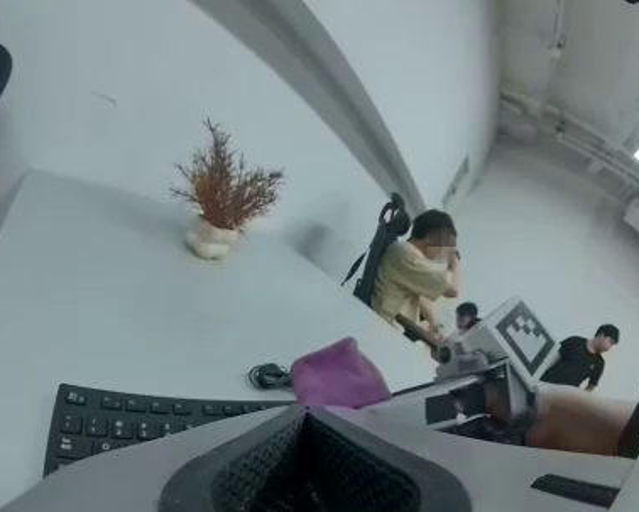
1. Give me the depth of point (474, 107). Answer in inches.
74.4
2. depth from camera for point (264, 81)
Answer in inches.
31.6
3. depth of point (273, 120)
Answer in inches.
36.0
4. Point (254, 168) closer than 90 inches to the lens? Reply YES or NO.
YES
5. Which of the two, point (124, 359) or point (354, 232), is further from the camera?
point (354, 232)
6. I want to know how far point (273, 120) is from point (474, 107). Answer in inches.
76.2
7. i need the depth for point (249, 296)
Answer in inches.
19.6
